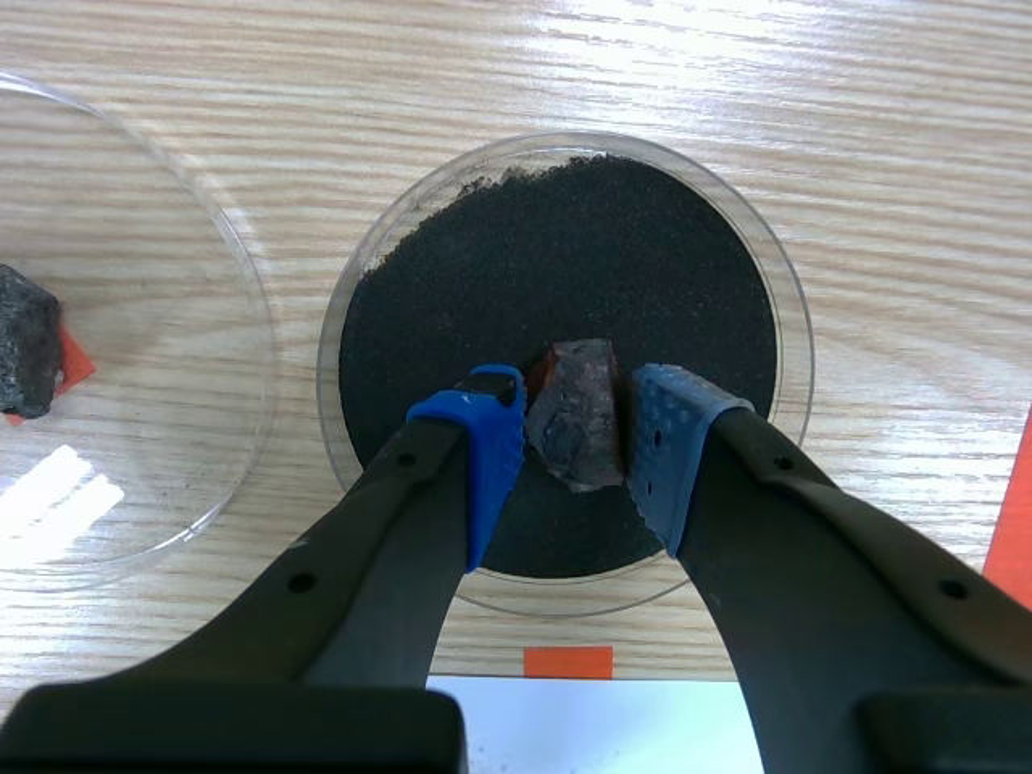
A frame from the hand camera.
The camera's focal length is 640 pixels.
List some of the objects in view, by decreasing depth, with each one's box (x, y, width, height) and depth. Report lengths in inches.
- red tape: [524, 647, 89, 33], 5.7 in
- dark gray rock: [526, 339, 98, 153], 5.5 in
- petri dish: [318, 132, 496, 486], 5.5 in
- petri dish: [0, 74, 273, 516], 4.9 in
- red tape: [5, 324, 90, 102], 4.8 in
- black powder: [340, 156, 437, 423], 4.7 in
- dark gray rock: [0, 264, 63, 155], 4.2 in

